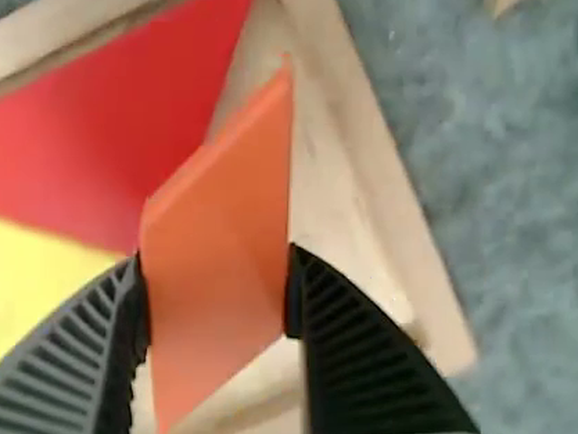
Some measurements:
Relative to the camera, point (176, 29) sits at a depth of 13.1 cm.
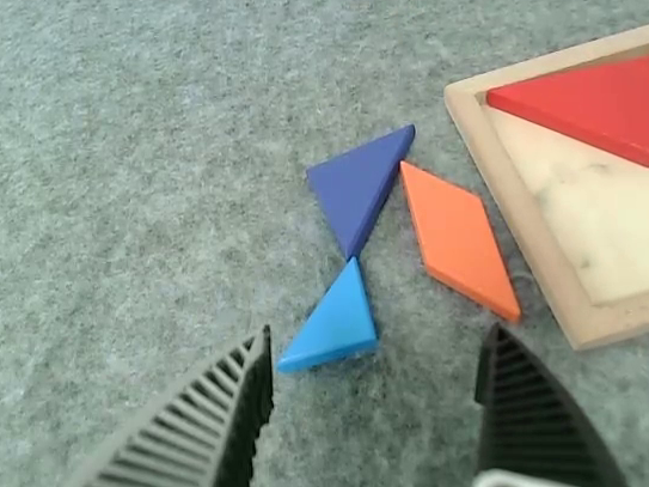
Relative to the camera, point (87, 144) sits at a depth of 25.8 cm.
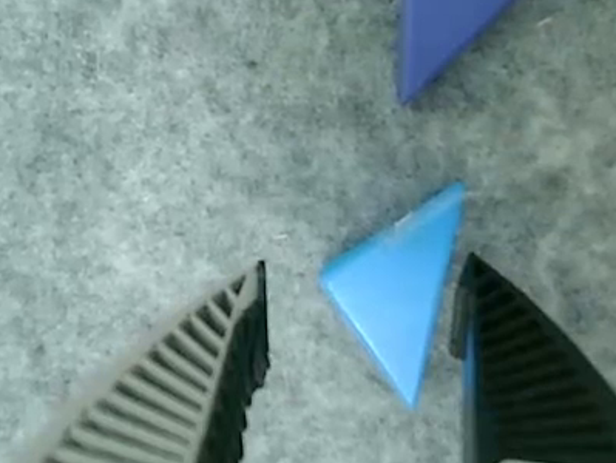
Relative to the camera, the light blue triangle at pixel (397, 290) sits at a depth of 14.0 cm.
